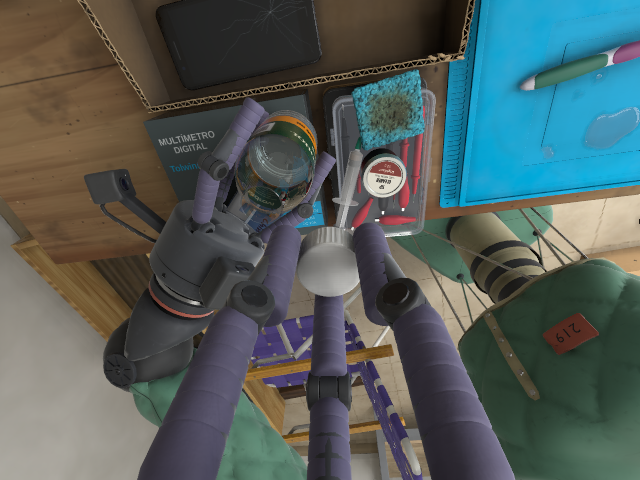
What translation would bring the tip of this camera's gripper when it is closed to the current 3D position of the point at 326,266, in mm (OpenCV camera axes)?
(0, -2, -2)

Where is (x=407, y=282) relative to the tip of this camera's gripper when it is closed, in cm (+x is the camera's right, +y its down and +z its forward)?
(2.2, -0.1, -4.3)

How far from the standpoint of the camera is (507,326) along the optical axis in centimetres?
55.4

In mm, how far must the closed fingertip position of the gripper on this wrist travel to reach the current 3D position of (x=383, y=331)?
1428

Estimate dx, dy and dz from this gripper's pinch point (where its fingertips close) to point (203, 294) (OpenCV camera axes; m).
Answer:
(-0.090, 0.027, 0.092)

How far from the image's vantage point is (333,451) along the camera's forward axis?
9.2 cm

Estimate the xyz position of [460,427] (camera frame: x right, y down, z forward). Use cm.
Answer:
(2.6, 3.4, 5.4)

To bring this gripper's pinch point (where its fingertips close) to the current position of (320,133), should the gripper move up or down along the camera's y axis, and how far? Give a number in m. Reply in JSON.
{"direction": "up", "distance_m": 0.133}

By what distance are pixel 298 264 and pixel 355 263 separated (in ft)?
0.080

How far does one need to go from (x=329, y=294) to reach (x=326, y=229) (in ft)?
0.098

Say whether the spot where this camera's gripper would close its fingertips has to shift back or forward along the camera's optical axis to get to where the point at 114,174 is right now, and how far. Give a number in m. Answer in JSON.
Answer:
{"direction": "forward", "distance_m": 0.098}

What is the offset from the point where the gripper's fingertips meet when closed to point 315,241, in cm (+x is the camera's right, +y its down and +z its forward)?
(-0.5, -1.3, -0.5)

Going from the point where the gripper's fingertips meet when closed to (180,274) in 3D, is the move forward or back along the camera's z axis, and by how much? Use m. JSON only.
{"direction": "forward", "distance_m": 0.097}

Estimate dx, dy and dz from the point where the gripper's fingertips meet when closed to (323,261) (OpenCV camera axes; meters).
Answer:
(-0.002, -0.004, -0.004)

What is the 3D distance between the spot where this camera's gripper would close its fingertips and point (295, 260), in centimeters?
1.9

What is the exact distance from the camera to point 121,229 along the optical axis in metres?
0.408

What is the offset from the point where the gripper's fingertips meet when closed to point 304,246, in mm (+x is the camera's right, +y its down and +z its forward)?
(-10, -11, -1)

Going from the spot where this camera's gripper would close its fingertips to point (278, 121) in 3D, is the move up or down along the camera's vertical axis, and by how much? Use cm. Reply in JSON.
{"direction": "up", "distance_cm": 10.4}

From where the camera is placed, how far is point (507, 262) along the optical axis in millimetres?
750
